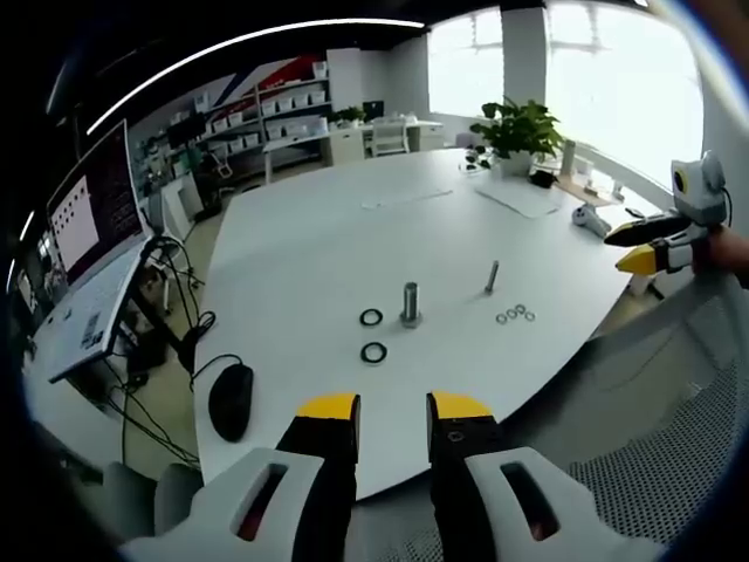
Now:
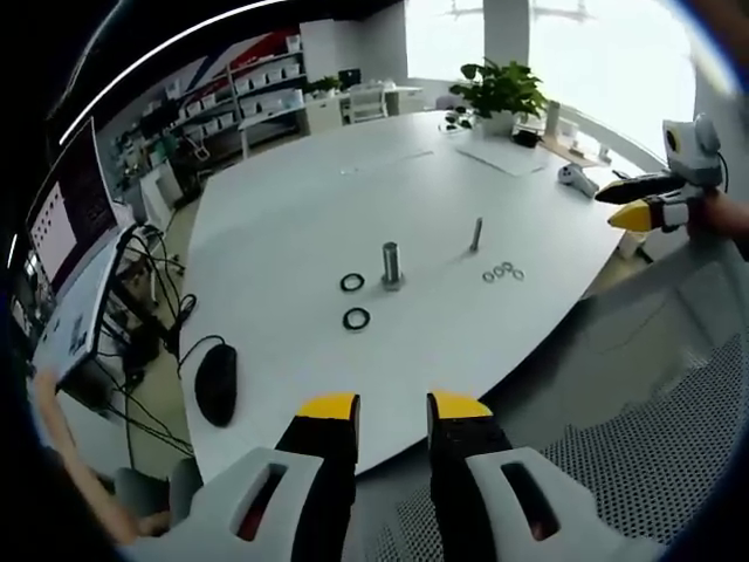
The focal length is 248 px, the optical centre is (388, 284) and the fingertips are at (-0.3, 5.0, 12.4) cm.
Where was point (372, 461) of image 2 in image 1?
[377, 487]
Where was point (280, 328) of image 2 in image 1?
[298, 355]
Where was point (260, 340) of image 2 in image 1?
[278, 362]
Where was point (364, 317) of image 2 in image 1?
[381, 351]
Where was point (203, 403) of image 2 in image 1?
[216, 418]
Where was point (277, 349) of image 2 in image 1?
[295, 374]
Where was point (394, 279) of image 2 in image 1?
[412, 317]
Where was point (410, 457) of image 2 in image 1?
[415, 486]
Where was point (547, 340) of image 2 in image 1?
[554, 378]
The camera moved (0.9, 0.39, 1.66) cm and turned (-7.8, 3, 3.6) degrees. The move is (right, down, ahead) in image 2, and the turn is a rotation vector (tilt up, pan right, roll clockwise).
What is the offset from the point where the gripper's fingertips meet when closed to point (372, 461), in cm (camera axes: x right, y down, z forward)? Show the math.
In image 1: (377, 487)
Lens distortion: too large to triangulate
Estimated depth ≈ 20.2 cm
Right of the camera ≈ -1.6 cm
Down from the camera ≈ 17.8 cm
From the fingertips = (right, down, depth) - fingertips = (-1.6, 17.8, 20.2) - (-0.3, 5.0, 12.4) = (-1.3, 12.8, 7.8) cm
Between the fingers? no
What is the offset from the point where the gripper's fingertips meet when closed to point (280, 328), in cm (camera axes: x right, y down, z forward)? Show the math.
In image 1: (298, 355)
Lens distortion: too large to triangulate
Estimated depth ≈ 31.3 cm
Right of the camera ≈ -14.9 cm
Down from the camera ≈ 6.0 cm
From the fingertips = (right, down, depth) - fingertips = (-14.9, 6.0, 31.3) - (-0.3, 5.0, 12.4) = (-14.6, 1.0, 18.9) cm
Between the fingers? no
